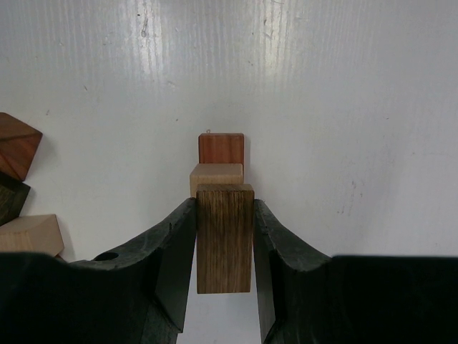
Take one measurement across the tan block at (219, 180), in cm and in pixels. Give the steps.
Real span ≈ 2.9 cm
Edge pixels: (189, 180), (242, 180)
Apparent span = 242 − 189 = 53 px
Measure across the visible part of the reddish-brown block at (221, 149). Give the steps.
Real span ≈ 2.9 cm
Edge pixels: (199, 149), (243, 149)
Apparent span = 243 − 199 = 44 px
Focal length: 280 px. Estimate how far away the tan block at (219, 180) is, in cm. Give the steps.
Depth = focal length × real span / apparent span = 280 × 2.9 / 53 = 15.3 cm
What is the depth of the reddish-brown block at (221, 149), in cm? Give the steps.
Depth = focal length × real span / apparent span = 280 × 2.9 / 44 = 18.5 cm
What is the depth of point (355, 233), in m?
0.211
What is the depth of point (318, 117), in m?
0.190
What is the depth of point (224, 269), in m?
0.149
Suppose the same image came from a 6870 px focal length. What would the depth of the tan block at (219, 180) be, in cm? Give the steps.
Depth = focal length × real span / apparent span = 6870 × 2.9 / 53 = 375.9 cm
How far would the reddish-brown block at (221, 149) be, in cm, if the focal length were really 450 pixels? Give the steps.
Depth = focal length × real span / apparent span = 450 × 2.9 / 44 = 29.7 cm
